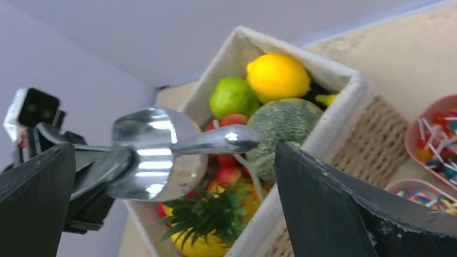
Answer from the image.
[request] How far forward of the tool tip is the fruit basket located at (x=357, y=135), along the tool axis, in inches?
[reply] Approximately 6.5 inches.
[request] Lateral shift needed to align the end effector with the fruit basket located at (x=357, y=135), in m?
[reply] Close to 0.214 meters to the right.
